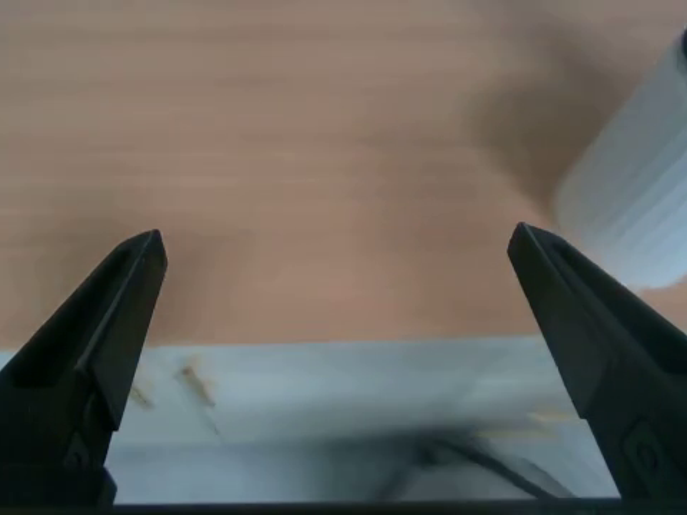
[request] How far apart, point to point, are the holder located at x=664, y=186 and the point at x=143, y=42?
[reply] The distance separating the holder located at x=664, y=186 and the point at x=143, y=42 is roughly 62.2 cm.
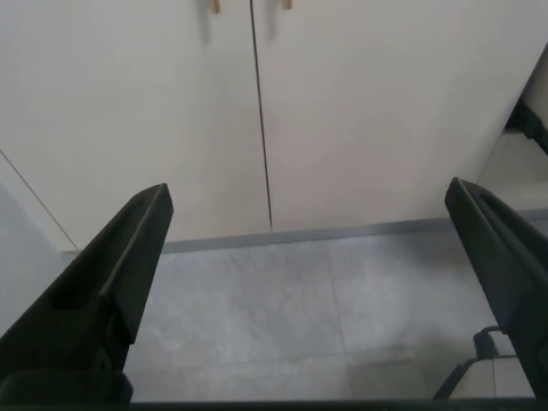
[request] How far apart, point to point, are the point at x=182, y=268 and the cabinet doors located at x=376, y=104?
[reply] The distance separating the point at x=182, y=268 and the cabinet doors located at x=376, y=104 is roughly 59.2 cm.
